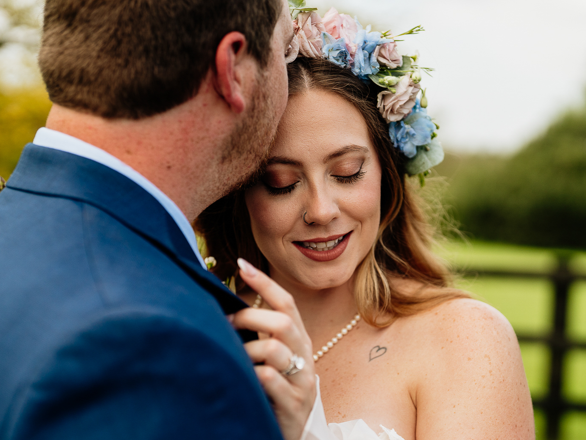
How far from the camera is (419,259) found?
9.23 feet

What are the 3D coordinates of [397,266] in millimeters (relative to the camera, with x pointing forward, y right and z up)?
(2790, 474, -210)

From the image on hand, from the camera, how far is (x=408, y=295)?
260 centimetres

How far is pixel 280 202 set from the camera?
2.33 meters

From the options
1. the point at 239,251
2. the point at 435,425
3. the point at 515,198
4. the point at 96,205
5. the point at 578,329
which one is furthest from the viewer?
the point at 515,198

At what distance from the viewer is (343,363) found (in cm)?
250

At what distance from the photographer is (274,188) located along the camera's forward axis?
233 cm

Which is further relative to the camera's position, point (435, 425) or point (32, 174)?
point (435, 425)

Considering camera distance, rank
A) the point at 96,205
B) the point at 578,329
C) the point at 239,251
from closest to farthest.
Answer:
the point at 96,205, the point at 239,251, the point at 578,329

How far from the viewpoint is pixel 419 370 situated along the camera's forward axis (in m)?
2.25

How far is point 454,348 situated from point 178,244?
1.24 m

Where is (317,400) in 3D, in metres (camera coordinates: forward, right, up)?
(1.56, 0.06, -0.46)

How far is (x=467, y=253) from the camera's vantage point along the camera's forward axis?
1991 cm

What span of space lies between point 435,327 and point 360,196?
0.58m

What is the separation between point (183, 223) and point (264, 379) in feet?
1.33

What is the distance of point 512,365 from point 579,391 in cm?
884

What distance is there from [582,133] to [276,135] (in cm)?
3222

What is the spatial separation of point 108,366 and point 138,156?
1.69 feet

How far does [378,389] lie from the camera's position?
2291 millimetres

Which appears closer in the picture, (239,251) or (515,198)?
(239,251)

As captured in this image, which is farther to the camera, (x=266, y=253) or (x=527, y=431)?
(x=266, y=253)

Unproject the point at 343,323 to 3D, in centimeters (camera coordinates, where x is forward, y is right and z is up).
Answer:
(267, 22, -45)

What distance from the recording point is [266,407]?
1.22 meters
